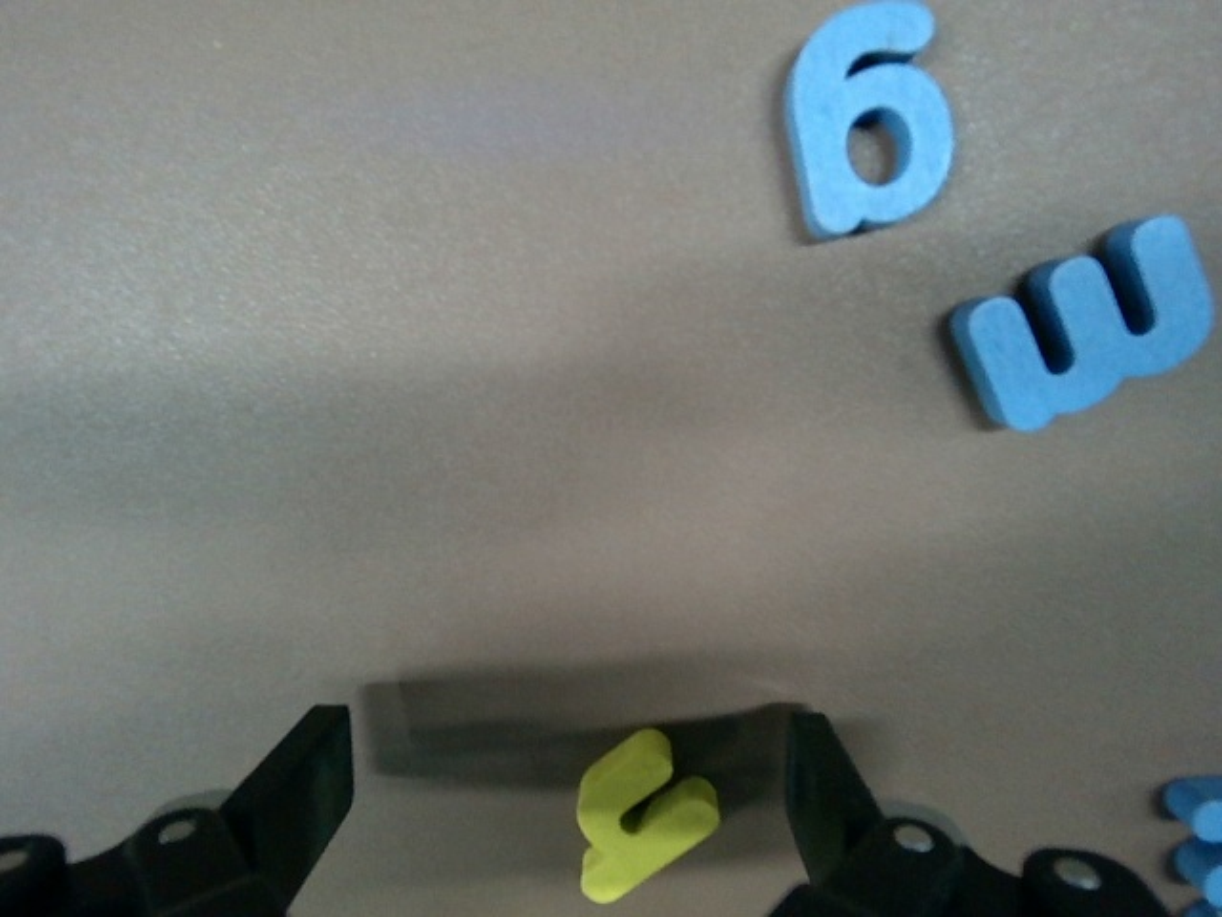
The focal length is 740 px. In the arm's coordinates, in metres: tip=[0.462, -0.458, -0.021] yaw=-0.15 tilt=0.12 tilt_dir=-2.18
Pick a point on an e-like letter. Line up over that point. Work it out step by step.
E-like letter: pixel (1081, 325)
Spot straight below the gripper: (570, 746)
Gap right in the picture ~ 0.089 m
Gap up in the picture ~ 0.090 m
Picture right, in the arm's axes = (cos(yaw), sin(yaw)) = (cos(-0.15), sin(-0.15)) = (0.989, -0.149)
Picture up, in the arm's axes = (-sin(yaw), cos(yaw)) = (0.149, 0.989)
Move = gap right * picture right + gap up * picture up = 0.089 * (0.989, -0.149) + 0.090 * (0.149, 0.989) = (0.101, 0.076) m
New position = tip + move = (0.462, -0.458) + (0.101, 0.076) = (0.563, -0.382) m
Length of the move = sqrt(0.101**2 + 0.076**2) = 0.126 m
Lined up already (within 0.02 m)? 0.126 >= 0.02, so no
